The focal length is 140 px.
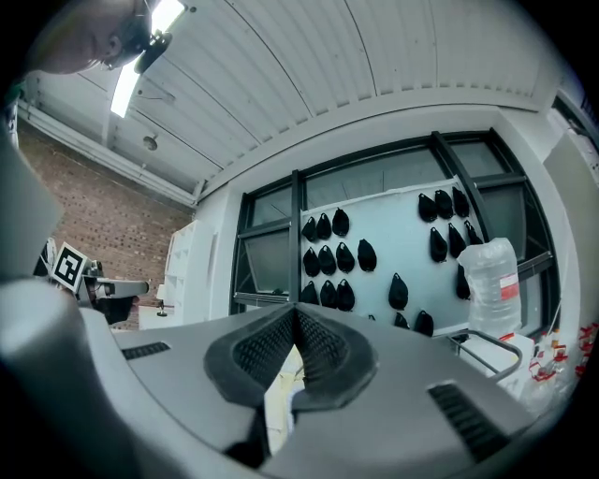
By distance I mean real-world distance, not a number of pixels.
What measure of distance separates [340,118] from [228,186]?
172.1cm

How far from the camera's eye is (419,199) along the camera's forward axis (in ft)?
3.248

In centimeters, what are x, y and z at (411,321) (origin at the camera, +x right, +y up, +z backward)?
(86.3, -65.7, -79.9)

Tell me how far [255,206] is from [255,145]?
911 mm

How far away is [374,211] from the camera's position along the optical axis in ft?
3.920

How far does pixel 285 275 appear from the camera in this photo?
162.6 centimetres

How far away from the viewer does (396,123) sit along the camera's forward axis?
3.327 ft

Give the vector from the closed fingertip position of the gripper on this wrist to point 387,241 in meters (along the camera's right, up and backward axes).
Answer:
(0.762, -0.009, -0.967)

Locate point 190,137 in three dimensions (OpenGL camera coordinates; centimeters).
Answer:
(-139.3, 126.6, -138.2)

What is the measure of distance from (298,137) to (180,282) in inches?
85.45

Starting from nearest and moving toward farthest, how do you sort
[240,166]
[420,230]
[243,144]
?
[420,230] → [243,144] → [240,166]

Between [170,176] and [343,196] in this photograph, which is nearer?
[343,196]

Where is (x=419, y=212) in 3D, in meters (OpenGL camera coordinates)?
(1.047, 0.185, -0.983)

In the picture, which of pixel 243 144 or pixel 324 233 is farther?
pixel 243 144

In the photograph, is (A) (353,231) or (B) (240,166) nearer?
(A) (353,231)

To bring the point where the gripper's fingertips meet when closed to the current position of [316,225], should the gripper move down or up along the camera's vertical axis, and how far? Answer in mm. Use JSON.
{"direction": "up", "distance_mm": 139}

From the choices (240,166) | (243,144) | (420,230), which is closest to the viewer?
(420,230)

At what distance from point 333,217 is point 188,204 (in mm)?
2499

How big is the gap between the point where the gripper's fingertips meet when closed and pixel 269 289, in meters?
1.828

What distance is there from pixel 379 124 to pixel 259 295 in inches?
84.79

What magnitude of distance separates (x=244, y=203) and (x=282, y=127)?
1.204m

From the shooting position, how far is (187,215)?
7.464 ft

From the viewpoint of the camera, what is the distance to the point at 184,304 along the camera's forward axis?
1.133 m

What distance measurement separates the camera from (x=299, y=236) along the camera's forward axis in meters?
1.437

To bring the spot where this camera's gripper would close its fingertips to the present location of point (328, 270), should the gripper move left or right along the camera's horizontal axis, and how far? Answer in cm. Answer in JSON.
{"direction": "right", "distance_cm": 28.4}

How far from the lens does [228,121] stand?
4.208 feet

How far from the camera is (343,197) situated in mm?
1474
